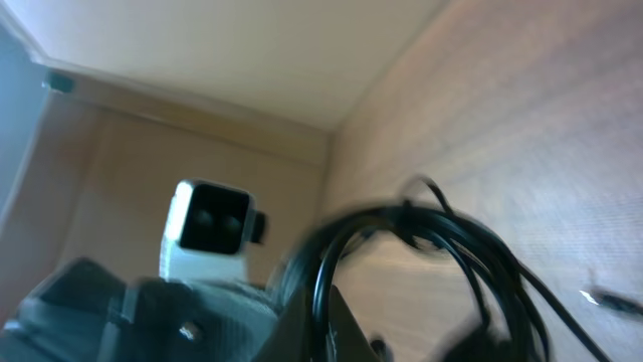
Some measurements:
foreground pick, the spot at (361, 311) vs the spot at (520, 107): The spot at (520, 107).
estimated depth of the spot at (94, 318): 20.1 centimeters.
the spot at (292, 335) vs the spot at (317, 162) closest: The spot at (292, 335).
farther one between the spot at (492, 207) and the spot at (475, 253): The spot at (492, 207).
distance the spot at (492, 207) to the spot at (94, 318): 32.8 centimeters.
range the spot at (475, 253) to the spot at (292, 335): 9.3 centimeters.
the spot at (317, 162) distance from the spot at (361, 311): 49.8 centimeters.
